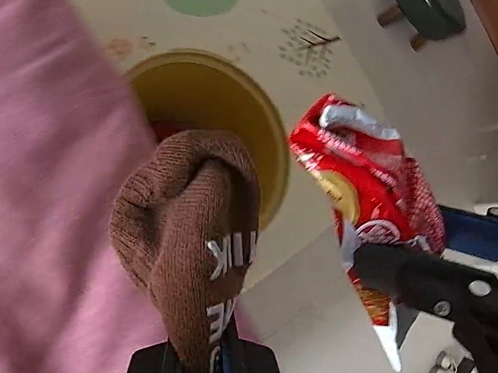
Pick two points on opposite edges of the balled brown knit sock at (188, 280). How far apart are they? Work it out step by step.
Real size ≈ 3.5 cm
Endpoints: (124, 269), (241, 290)
Size in pixels = √((241 − 124)² + (290 − 269)²) = 119 px
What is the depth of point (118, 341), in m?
0.179
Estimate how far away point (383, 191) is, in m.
0.106
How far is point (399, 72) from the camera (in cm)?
105.6
